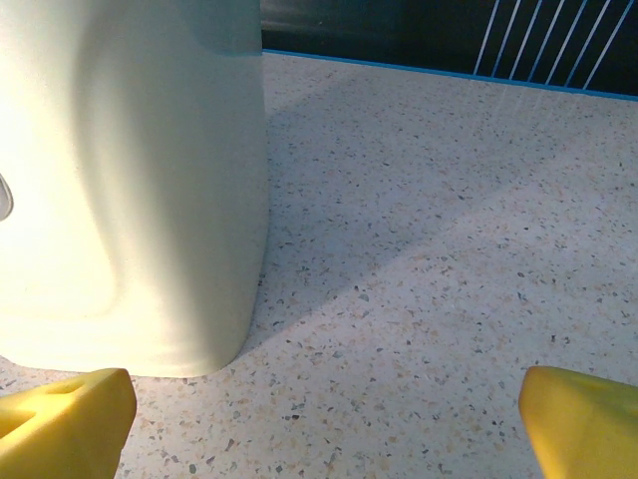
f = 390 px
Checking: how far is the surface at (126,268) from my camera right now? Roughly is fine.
11 centimeters.
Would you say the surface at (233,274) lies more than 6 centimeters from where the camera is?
Yes.
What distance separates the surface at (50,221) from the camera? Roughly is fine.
9 centimeters.
